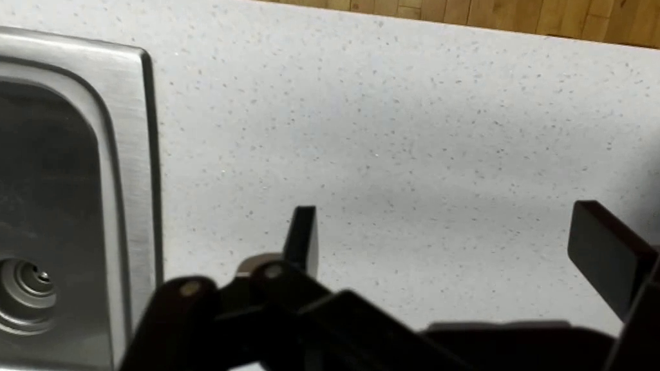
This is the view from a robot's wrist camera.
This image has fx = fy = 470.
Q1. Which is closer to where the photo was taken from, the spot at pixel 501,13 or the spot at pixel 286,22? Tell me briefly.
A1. I'd say the spot at pixel 286,22.

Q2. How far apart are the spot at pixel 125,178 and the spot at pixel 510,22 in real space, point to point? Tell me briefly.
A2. It comes to 1.031 m.

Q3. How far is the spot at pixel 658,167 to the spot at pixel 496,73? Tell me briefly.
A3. Roughly 0.156 m.

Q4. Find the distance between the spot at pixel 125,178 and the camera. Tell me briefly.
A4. 0.378 m or so.

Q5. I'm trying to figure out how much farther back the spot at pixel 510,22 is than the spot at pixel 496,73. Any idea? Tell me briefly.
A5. The gap is 0.774 m.

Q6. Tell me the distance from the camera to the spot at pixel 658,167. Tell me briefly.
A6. About 0.365 m.

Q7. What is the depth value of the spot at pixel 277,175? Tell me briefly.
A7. The depth is 0.382 m.

